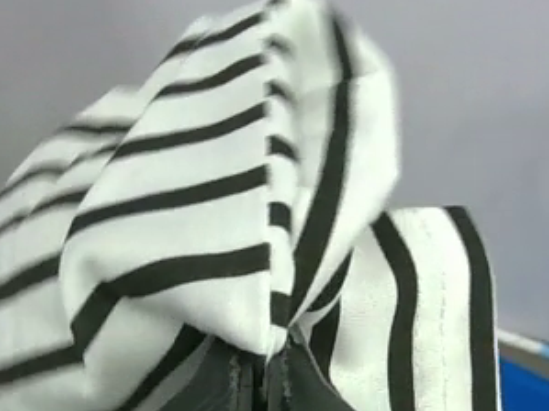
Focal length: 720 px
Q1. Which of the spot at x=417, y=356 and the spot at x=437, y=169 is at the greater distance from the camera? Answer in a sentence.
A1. Of the spot at x=417, y=356 and the spot at x=437, y=169, the more remote from the camera is the spot at x=437, y=169.

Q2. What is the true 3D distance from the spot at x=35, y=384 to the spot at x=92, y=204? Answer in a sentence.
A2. Going straight from the spot at x=35, y=384 to the spot at x=92, y=204 covers 38 mm.

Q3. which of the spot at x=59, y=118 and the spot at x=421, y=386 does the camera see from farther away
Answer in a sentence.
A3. Of the two, the spot at x=59, y=118 and the spot at x=421, y=386, the farther is the spot at x=59, y=118.

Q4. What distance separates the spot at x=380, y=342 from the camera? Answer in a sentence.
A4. Judging by eye, the spot at x=380, y=342 is 149 mm from the camera.

